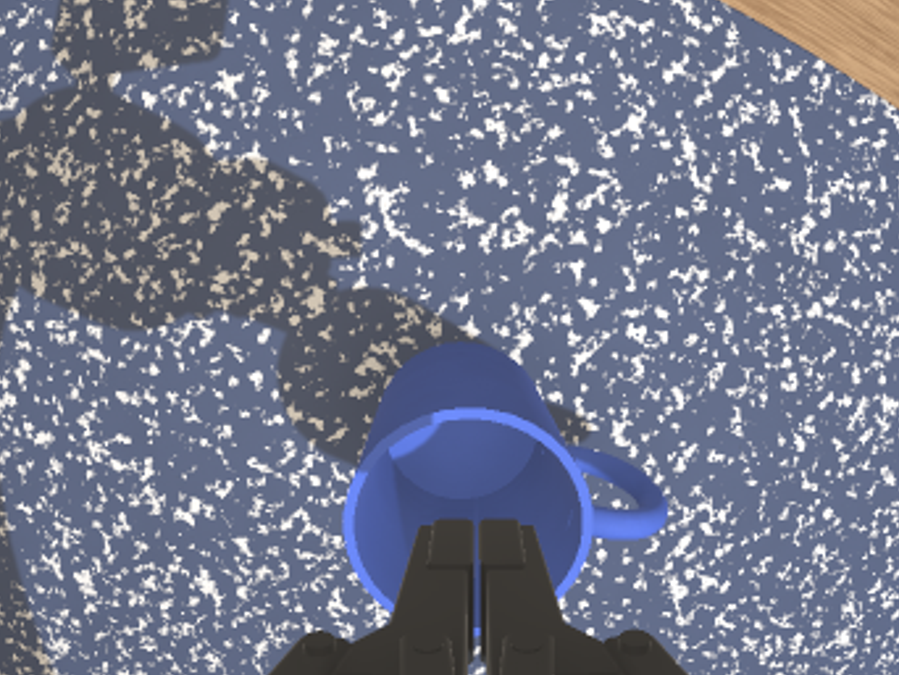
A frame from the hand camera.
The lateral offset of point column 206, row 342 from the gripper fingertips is 4.5in to the left.
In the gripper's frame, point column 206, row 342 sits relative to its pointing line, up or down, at 0.8in up.
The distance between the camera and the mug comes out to 12.4in.
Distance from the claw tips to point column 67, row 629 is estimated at 11.6in.
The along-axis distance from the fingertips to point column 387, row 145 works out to 6.6in.
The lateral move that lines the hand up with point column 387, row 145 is 1.4in to the left.
